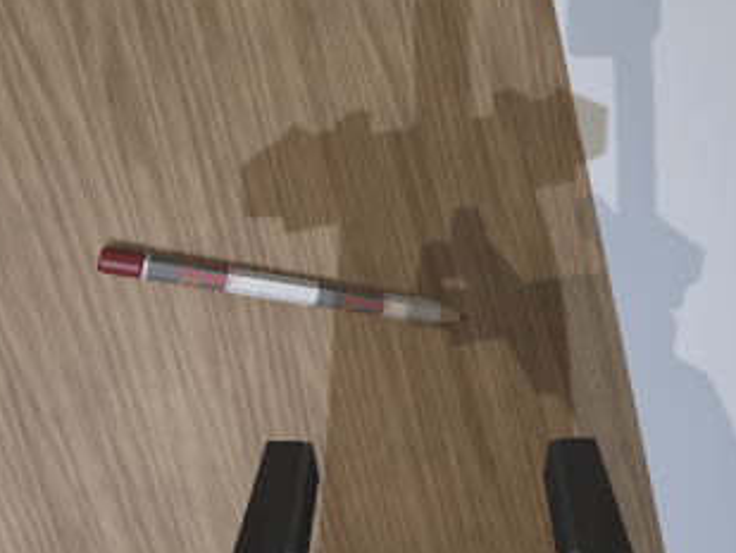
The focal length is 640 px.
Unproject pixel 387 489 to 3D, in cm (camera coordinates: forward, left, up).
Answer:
(27.9, -0.9, -9.2)

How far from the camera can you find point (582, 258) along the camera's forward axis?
0.960 feet

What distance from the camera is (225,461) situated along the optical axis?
0.26 meters

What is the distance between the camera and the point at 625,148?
0.964 ft

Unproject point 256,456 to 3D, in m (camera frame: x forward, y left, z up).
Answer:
(0.262, 0.044, -0.072)

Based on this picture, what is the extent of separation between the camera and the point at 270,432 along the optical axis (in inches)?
10.33

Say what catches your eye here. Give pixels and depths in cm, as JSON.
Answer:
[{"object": "pencil", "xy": [270, 287], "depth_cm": 24.7}]

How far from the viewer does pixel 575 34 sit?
0.28 m

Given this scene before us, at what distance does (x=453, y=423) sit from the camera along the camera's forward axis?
0.28m

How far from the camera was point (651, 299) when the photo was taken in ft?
1.01

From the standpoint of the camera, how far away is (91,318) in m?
0.24
